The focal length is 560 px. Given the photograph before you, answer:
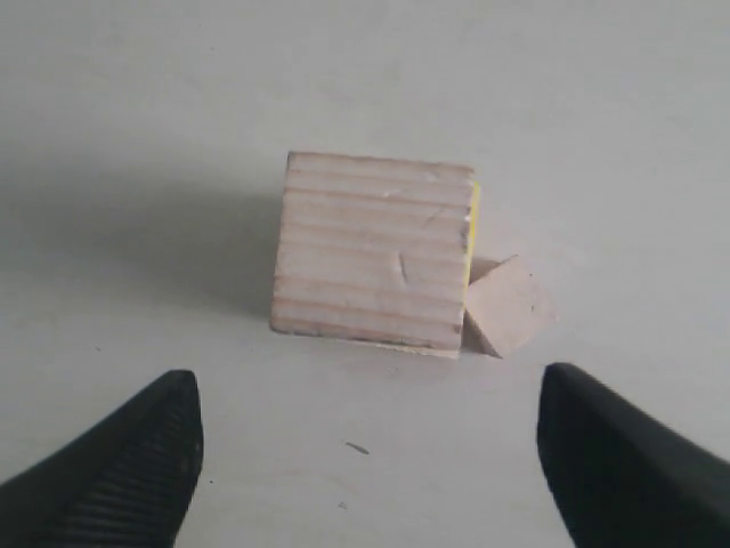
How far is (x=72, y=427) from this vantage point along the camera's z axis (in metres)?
0.338

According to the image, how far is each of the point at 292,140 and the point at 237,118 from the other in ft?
0.122

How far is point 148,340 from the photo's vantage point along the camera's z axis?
1.115ft

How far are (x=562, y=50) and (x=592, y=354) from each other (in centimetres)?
18.3

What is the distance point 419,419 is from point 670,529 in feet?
0.862

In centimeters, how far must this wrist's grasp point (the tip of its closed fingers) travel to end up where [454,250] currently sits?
4.3

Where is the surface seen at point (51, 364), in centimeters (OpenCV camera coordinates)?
(-18.7, 6.8, 34.1)

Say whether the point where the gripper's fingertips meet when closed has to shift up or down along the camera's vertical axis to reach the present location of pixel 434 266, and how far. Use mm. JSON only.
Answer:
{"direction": "up", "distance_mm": 30}

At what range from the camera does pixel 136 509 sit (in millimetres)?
91

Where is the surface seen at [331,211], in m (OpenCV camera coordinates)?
(-0.008, -0.010, 0.139)

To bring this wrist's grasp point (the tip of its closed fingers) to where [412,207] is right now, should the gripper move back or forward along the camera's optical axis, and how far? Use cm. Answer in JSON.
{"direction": "forward", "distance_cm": 1.8}

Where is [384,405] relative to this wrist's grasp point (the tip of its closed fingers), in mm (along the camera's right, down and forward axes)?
(11, 56, 210)

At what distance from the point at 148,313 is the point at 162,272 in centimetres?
2.6

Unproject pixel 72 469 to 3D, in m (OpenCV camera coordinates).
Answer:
(-0.041, 0.031, 0.080)

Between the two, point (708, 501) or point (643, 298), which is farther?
point (643, 298)

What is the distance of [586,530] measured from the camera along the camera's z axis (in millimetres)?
100

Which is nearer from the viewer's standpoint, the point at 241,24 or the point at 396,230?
the point at 396,230

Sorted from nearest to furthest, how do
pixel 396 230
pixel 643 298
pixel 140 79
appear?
pixel 396 230
pixel 643 298
pixel 140 79

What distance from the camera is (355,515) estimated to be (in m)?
0.326

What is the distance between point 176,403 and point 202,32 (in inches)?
12.05

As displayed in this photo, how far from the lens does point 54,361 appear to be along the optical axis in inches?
13.43

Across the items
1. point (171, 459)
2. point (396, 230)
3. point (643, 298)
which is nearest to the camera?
point (171, 459)

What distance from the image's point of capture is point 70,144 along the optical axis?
351mm

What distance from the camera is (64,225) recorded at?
347 mm

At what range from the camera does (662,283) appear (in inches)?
12.99

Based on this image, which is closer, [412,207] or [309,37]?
[412,207]

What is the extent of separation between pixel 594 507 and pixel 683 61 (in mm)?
330
